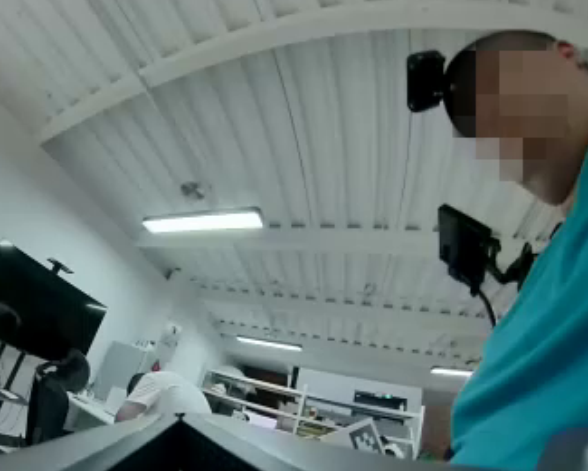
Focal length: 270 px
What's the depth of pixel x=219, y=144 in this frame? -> 2.008 m
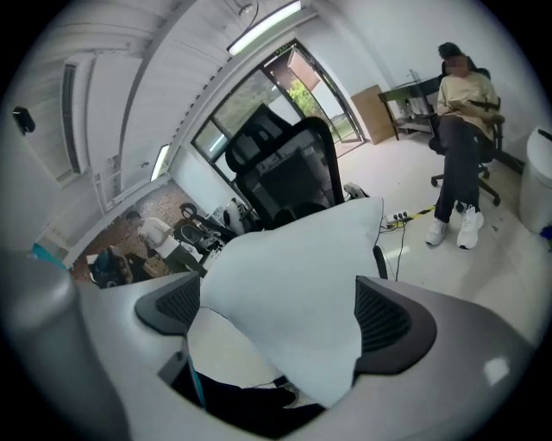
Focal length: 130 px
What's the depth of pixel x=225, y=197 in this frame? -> 3.532 m
